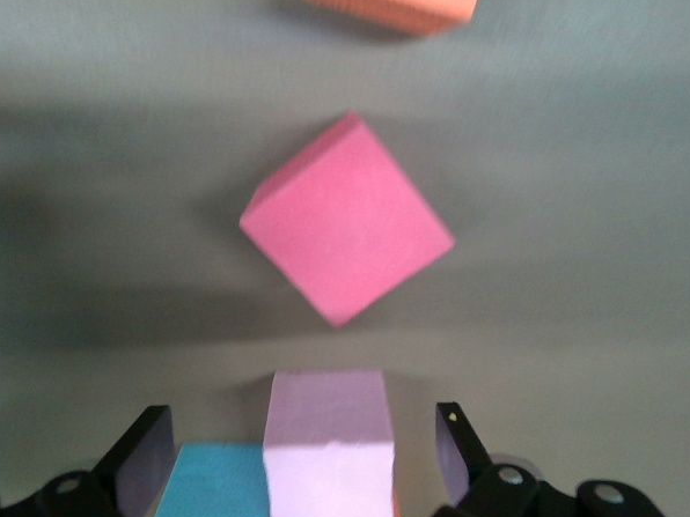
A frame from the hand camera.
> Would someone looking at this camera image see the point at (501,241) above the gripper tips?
Yes.
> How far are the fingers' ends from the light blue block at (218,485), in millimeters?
The distance separating the light blue block at (218,485) from the fingertips is 124 millimeters.
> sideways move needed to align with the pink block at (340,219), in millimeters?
The TCP must translate sideways to align with the pink block at (340,219), by 13 millimeters to the right.
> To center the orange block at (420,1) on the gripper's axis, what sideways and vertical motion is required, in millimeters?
The sideways and vertical offset from the gripper's axis to the orange block at (420,1) is 39 millimeters to the right and 142 millimeters up.
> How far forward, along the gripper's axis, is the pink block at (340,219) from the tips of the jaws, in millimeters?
Moving straight along its axis, the tool tip reaches the level of the pink block at (340,219) after 15 millimeters.
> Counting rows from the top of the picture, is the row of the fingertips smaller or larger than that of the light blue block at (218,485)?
The row number is smaller for the fingertips.
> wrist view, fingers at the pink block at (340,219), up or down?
To line up on the pink block at (340,219), the camera view shows the gripper should go up.
